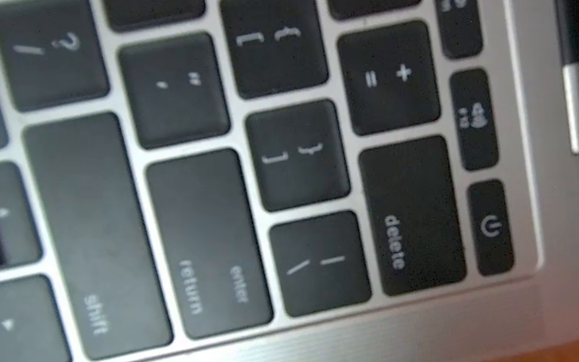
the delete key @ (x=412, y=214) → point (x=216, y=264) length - 0.036 metres
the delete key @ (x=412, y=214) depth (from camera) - 0.078 metres
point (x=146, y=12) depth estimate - 0.080 metres
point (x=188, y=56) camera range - 0.080 metres
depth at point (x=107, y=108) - 0.082 metres
